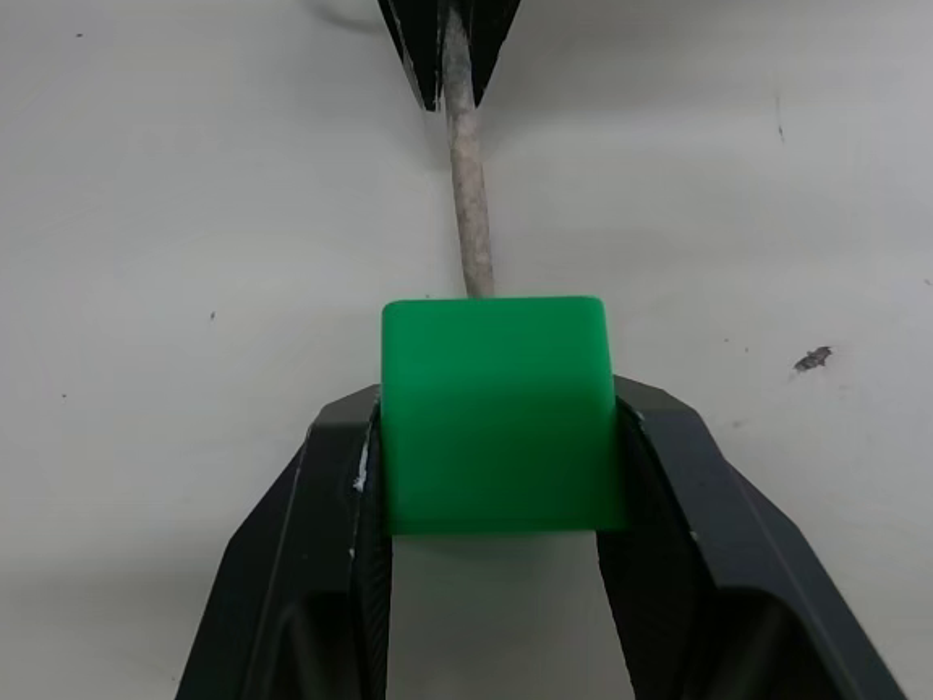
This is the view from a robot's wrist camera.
The camera's distance to the green block comes out to 7.5 centimeters.
Edge to edge, the green block spans 2.8 centimeters.
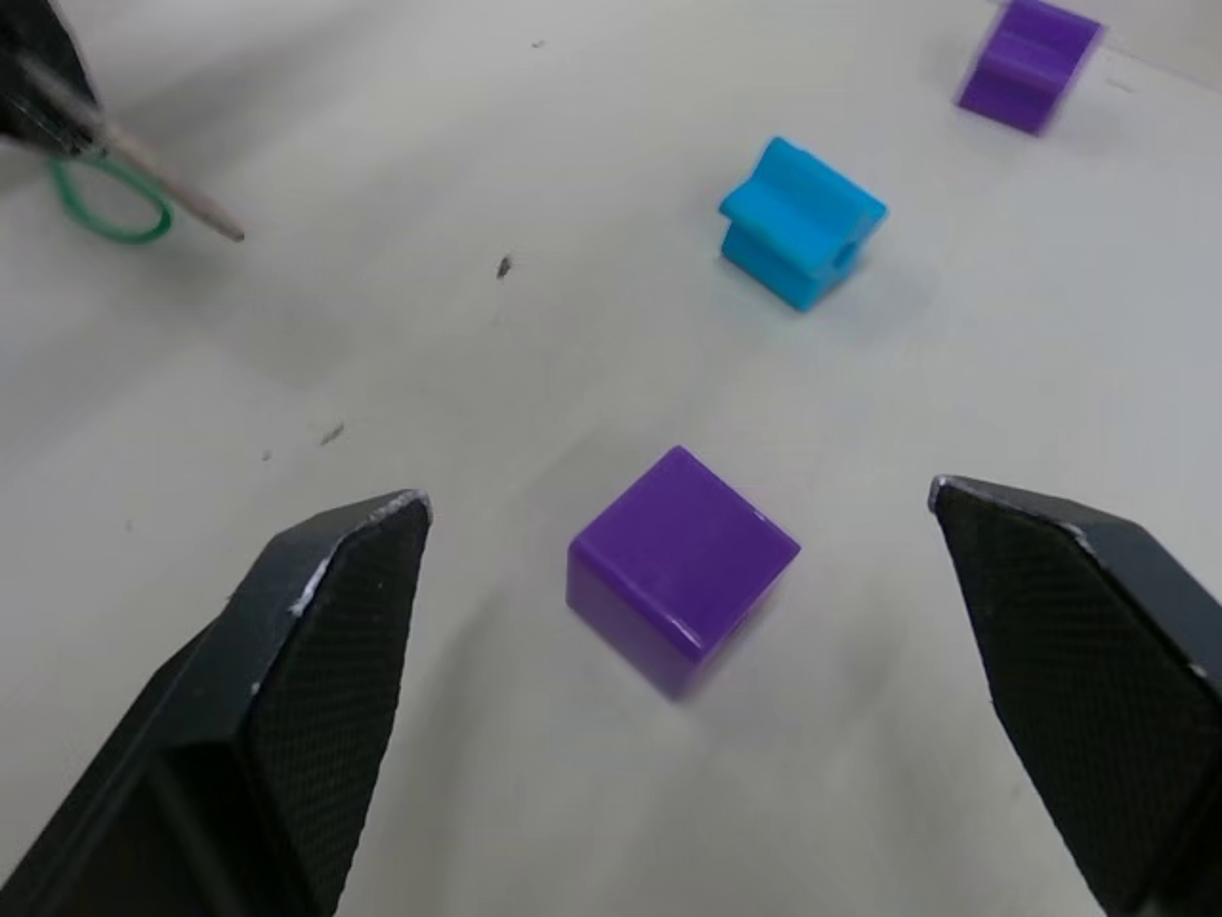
The camera's distance to the blue star block comes out to 17.1 centimeters.
Edge to edge, the blue star block spans 3.4 centimeters.
